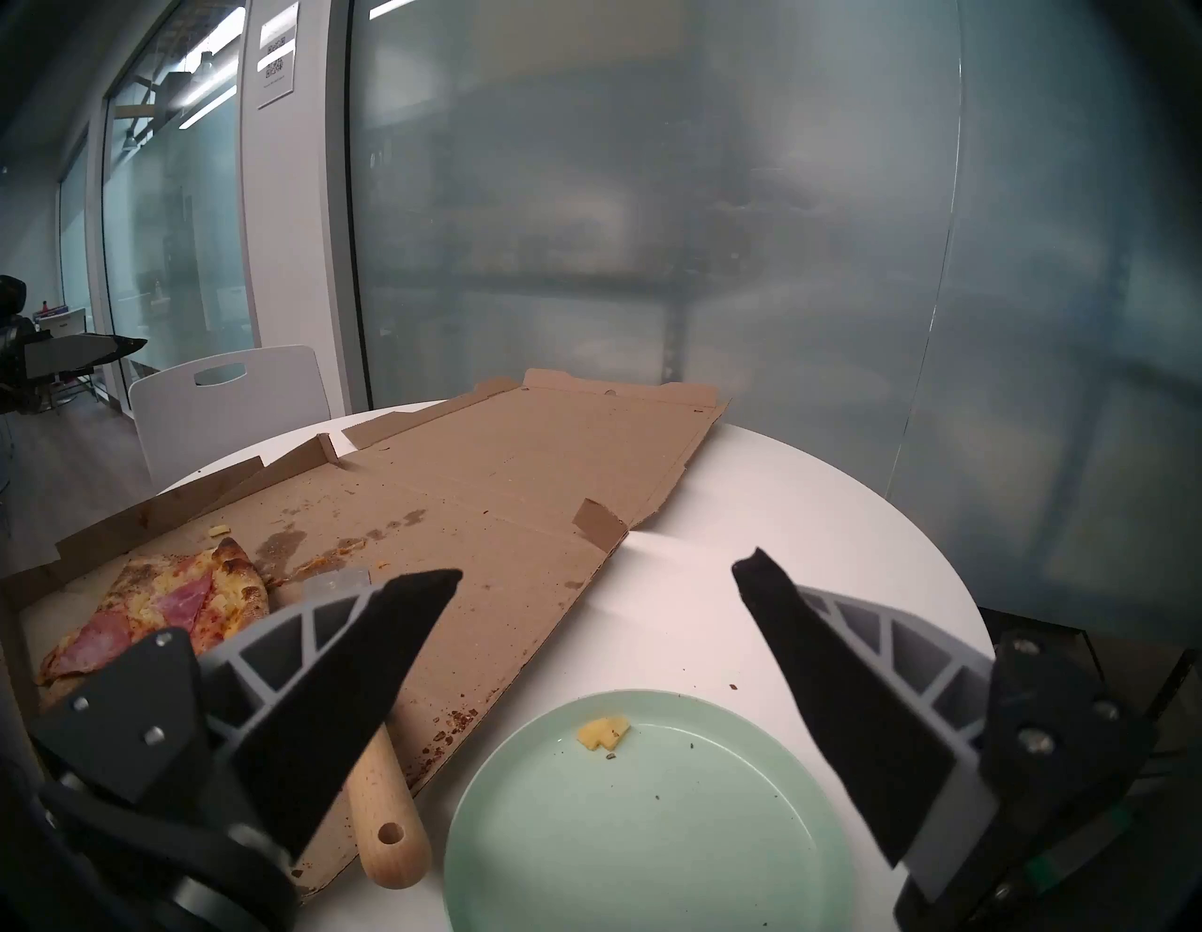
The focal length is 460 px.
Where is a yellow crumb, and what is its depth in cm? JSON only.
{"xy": [603, 730], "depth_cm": 25.0}
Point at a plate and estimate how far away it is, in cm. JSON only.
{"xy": [651, 834], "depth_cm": 20.1}
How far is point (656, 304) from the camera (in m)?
0.887
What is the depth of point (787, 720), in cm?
26.6
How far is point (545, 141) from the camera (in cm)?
86.8
